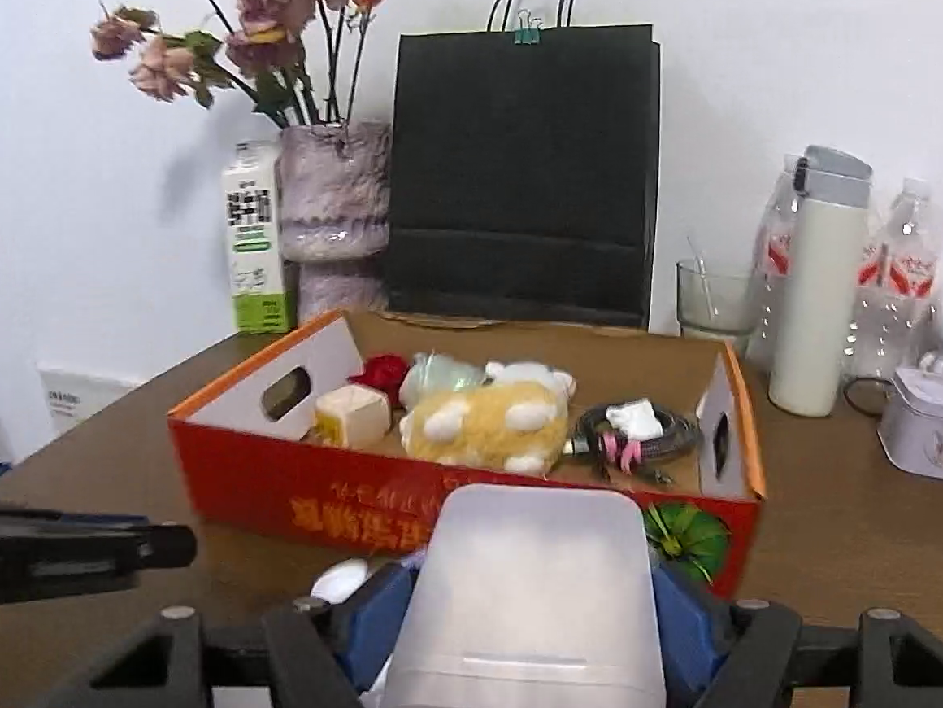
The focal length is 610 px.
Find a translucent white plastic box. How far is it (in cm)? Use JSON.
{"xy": [531, 601], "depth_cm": 10.5}
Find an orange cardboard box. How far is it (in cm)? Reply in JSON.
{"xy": [385, 504], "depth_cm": 28.7}
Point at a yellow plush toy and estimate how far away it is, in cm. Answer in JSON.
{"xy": [486, 427], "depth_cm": 36.4}
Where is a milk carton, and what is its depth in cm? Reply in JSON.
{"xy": [253, 235], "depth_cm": 60.3}
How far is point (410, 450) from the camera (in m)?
0.37
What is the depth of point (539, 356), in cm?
47.1
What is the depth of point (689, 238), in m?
0.59
